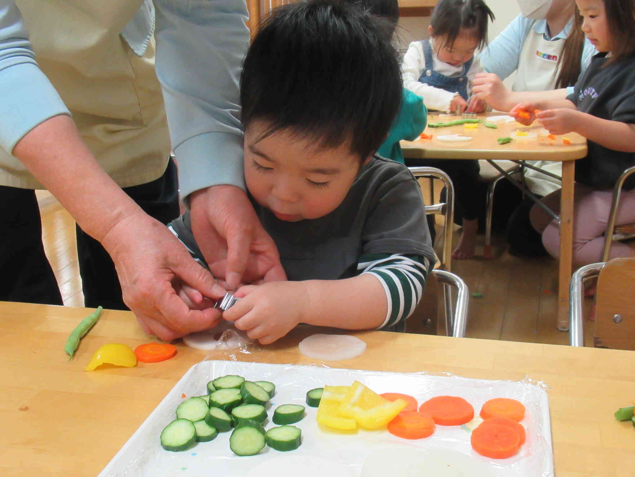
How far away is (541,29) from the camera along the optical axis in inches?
108

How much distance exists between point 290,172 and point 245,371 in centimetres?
29

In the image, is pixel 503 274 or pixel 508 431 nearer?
pixel 508 431

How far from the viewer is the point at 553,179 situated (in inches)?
96.0

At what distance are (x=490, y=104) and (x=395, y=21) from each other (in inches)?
44.1

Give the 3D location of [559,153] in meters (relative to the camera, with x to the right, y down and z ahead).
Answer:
(0.73, -0.26, 1.72)

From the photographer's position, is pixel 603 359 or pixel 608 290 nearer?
pixel 603 359

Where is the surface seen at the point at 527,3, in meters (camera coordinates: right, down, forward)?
(0.97, -1.08, 2.64)

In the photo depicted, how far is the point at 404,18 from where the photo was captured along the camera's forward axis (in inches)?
167

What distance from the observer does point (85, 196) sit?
0.69 m

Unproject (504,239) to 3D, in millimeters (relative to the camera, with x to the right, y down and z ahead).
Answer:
(1005, 4, 3070)

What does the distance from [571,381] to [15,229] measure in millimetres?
952

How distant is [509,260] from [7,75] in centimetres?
250

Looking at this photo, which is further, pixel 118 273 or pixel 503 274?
pixel 503 274

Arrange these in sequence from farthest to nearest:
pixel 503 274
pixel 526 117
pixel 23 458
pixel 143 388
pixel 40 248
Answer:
pixel 503 274, pixel 526 117, pixel 40 248, pixel 143 388, pixel 23 458

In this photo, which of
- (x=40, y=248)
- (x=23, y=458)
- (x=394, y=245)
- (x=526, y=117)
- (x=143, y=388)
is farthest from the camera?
(x=526, y=117)

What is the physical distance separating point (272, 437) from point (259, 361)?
0.18m

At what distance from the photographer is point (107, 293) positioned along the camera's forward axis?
4.04 ft

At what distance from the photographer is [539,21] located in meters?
2.75

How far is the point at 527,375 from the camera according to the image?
63 cm

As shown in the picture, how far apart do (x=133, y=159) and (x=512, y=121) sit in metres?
1.59

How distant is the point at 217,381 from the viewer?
2.05 feet

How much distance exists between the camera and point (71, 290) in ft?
8.18
